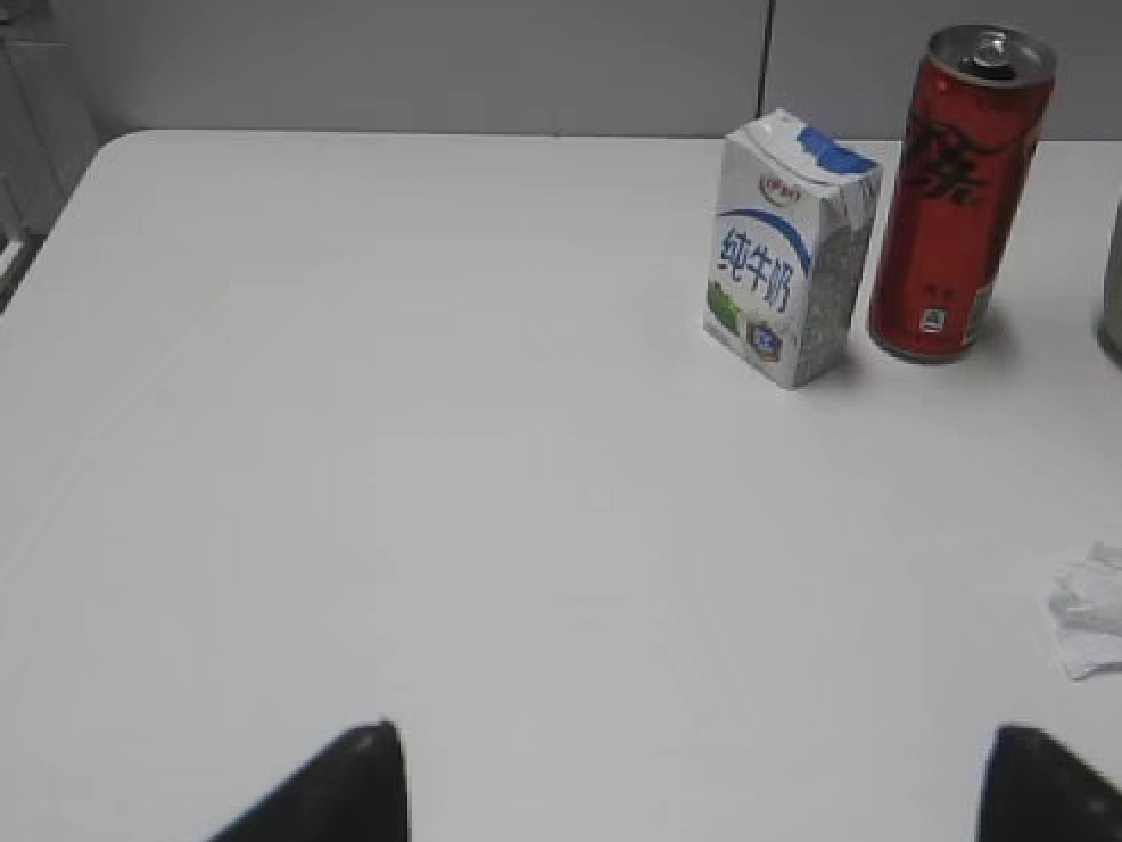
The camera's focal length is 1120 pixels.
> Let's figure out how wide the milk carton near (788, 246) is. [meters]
About 0.068 meters across.
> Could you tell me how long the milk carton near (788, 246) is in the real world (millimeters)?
Around 111 millimeters, longest side.
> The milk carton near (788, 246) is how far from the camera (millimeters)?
That's 464 millimeters.
